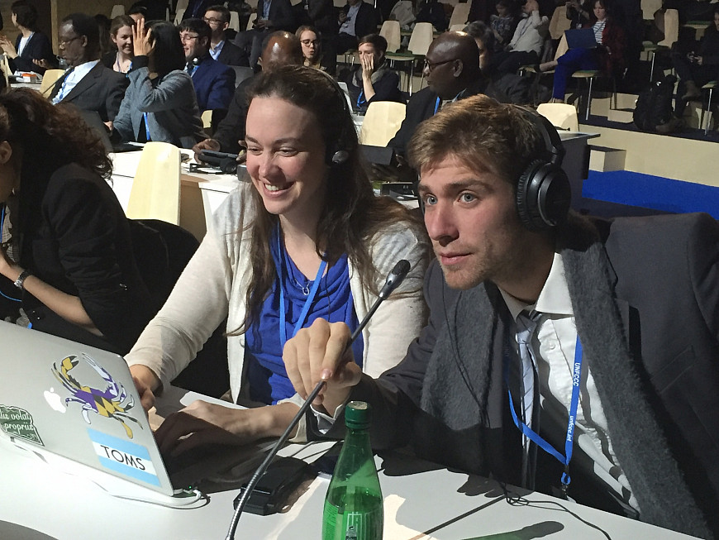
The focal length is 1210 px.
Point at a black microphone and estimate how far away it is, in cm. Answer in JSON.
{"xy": [282, 440], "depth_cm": 154.6}
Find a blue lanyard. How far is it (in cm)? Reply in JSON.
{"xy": [570, 422], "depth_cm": 174.1}
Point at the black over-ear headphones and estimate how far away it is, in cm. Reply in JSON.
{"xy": [544, 182], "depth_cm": 168.8}
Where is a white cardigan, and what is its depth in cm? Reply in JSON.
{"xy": [230, 288], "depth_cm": 217.2}
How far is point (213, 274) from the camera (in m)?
2.162
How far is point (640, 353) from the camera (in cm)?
170.6
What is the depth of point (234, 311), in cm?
215.9
